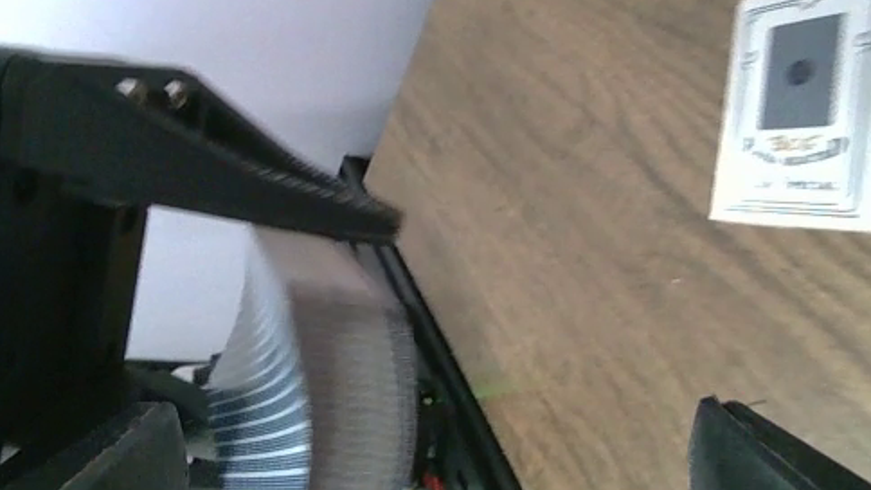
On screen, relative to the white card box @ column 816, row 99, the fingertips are lower.
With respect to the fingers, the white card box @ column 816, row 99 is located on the right.
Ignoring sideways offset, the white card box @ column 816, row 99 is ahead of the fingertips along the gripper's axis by 17 centimeters.
